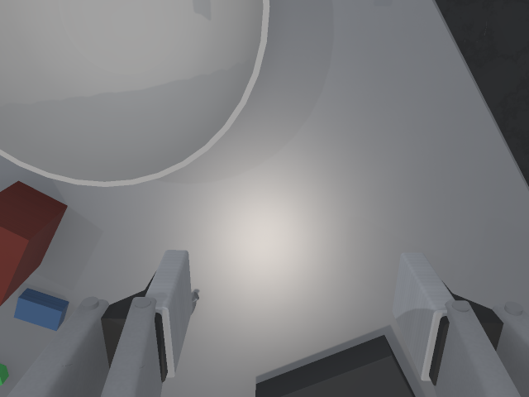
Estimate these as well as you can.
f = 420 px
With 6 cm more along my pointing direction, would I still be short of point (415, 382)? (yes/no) Yes
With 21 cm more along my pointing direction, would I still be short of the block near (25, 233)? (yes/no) No
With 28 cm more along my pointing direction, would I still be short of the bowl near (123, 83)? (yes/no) No
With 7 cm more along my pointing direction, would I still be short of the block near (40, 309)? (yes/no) Yes
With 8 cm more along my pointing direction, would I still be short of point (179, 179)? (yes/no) Yes
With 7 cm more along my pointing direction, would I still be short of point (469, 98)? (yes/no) Yes
